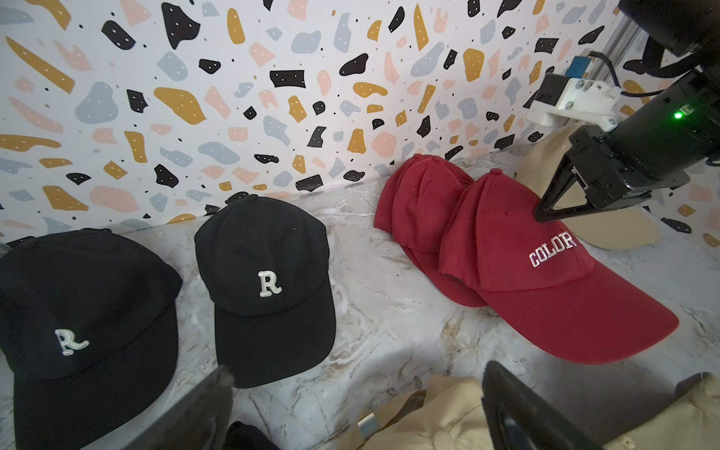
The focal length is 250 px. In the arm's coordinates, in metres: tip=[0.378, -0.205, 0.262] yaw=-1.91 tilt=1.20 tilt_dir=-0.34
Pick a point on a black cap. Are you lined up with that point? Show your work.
Black cap: at (261, 244)
Spot straight below the gripper: (352, 439)
Gap right in the picture ≈ -0.120 m
Gap up in the picture ≈ 0.179 m
Picture right, in the arm's axes = (cos(yaw), sin(yaw)) = (cos(-1.91), sin(-1.91)) = (-0.333, -0.943)
Picture up, in the arm's axes = (-sin(yaw), cos(yaw)) = (0.943, -0.333)
Move = gap right × picture right + gap up × picture up = -0.120 × (-0.333, -0.943) + 0.179 × (0.943, -0.333) = (0.209, 0.054) m
Goal = tip + move = (0.378, -0.205) + (0.209, 0.054) = (0.587, -0.151) m
Distance to move = √(0.209² + 0.054²) = 0.216 m
Lined up (within 0.02 m)? 0.216 ≥ 0.02, so no
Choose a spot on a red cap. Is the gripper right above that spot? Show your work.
Red cap: at (571, 305)
Spot straight below the gripper: (352, 439)
Gap right in the picture ≈ 0.231 m
Gap up in the picture ≈ 0.099 m
Picture right, in the arm's axes = (cos(yaw), sin(yaw)) = (cos(-1.91), sin(-1.91)) = (-0.333, -0.943)
Picture up, in the arm's axes = (-sin(yaw), cos(yaw)) = (0.943, -0.333)
Move = gap right × picture right + gap up × picture up = 0.231 × (-0.333, -0.943) + 0.099 × (0.943, -0.333) = (0.016, -0.251) m
Goal = tip + move = (0.378, -0.205) + (0.016, -0.251) = (0.394, -0.456) m
Distance to move = √(0.016² + (-0.251)²) = 0.252 m
Lined up (within 0.02 m)? 0.252 ≥ 0.02, so no
